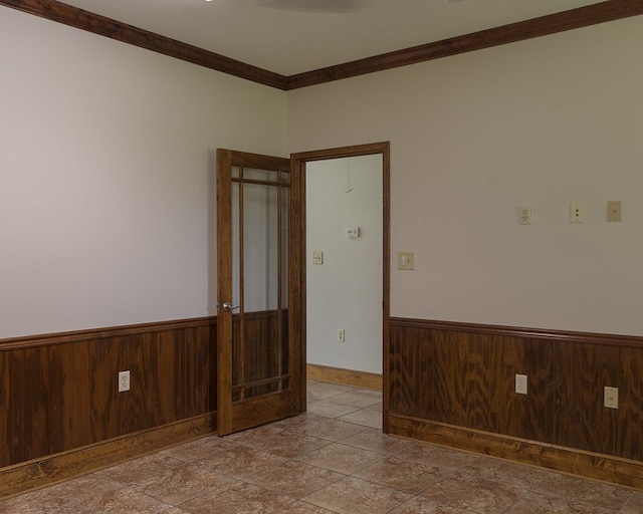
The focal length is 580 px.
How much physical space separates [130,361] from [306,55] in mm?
2395

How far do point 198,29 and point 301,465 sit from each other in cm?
276

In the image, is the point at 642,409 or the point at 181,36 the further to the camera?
the point at 181,36

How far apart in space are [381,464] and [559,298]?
1.45 metres

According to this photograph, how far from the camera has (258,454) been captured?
372 centimetres

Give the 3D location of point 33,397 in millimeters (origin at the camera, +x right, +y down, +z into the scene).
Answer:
(-1552, 756, 3154)

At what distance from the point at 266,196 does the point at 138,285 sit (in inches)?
49.9

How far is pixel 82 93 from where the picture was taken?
3389 mm

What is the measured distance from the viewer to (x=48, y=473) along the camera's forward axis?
321cm

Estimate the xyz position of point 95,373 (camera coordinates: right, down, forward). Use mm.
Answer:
(-1332, 691, 3455)

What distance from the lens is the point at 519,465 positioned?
3.52 metres

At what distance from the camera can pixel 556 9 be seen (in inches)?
131

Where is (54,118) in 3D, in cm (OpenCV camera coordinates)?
(-148, -77, 326)

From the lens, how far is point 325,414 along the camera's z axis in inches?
184

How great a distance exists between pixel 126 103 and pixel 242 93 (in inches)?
40.5

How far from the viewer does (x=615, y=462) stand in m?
3.24

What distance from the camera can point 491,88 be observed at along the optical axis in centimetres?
370

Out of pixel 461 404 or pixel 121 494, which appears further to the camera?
pixel 461 404

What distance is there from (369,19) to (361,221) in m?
2.31

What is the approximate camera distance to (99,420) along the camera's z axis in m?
3.48
